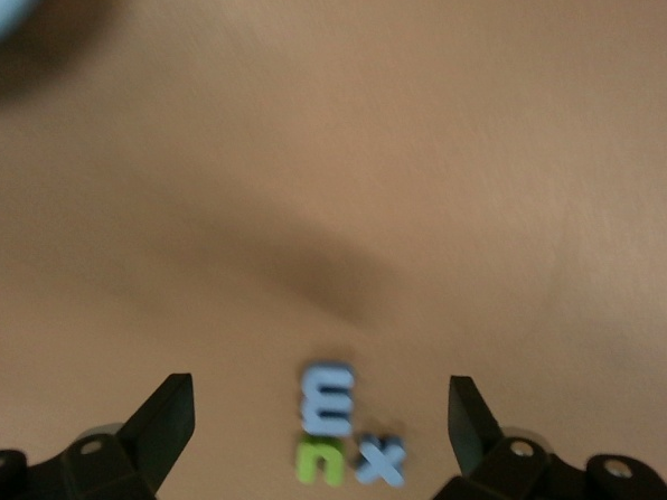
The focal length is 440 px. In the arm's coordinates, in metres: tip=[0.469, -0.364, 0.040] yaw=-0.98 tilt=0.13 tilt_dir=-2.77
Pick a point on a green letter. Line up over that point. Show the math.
Green letter: at (313, 449)
Going straight down, the gripper lands at: (329, 341)
Error right in the image ~ -0.009 m
Error up in the image ~ -0.055 m
Image right, in the arm's axes = (cos(yaw), sin(yaw)) = (cos(-0.98), sin(-0.98)) = (0.557, -0.830)
Image up, in the arm's axes = (-sin(yaw), cos(yaw)) = (0.830, 0.557)
Move = error right * image right + error up * image up = -0.009 * (0.557, -0.830) + (-0.055) * (0.830, 0.557) = (-0.051, -0.023) m
Target = tip + move = (0.469, -0.364) + (-0.051, -0.023) = (0.418, -0.387) m
Distance to move = sqrt((-0.051)**2 + (-0.023)**2) = 0.056 m
Lined up to begin with (within 0.02 m)? 0.056 >= 0.02, so no
